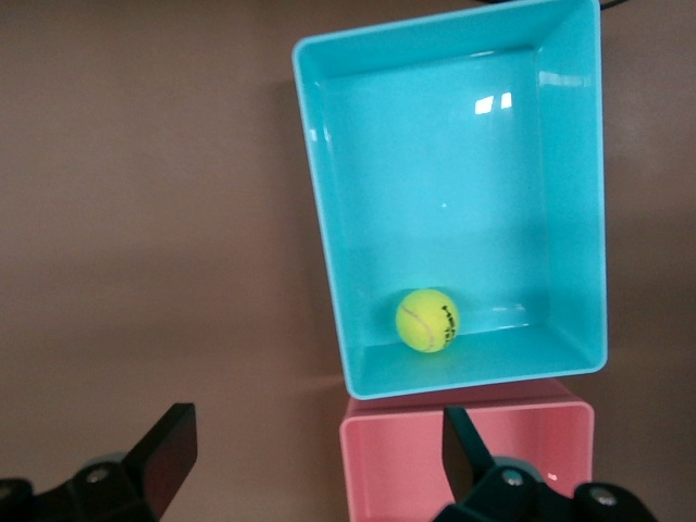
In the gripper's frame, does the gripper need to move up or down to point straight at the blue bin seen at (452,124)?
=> To aim directly at the blue bin seen at (452,124), the end effector must shift, in its own frame, up.
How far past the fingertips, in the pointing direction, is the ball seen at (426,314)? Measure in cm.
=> 25.7 cm from the fingertips.
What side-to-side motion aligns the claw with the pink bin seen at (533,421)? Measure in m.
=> Roughly 0.232 m right for the pink bin seen at (533,421).
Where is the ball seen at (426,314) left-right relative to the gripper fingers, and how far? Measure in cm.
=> About 8.9 cm right, I think.
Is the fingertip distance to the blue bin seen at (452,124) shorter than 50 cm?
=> Yes
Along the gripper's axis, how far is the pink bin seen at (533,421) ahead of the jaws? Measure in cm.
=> 31.6 cm or so.
